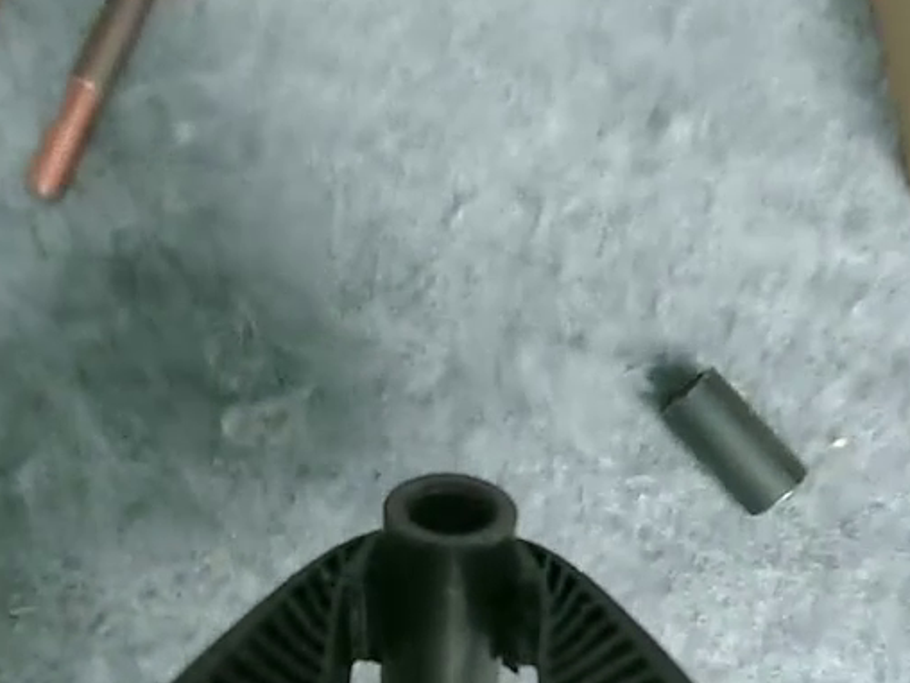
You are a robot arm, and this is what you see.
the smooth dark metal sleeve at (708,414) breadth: 17 millimeters
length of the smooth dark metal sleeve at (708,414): 34 millimeters
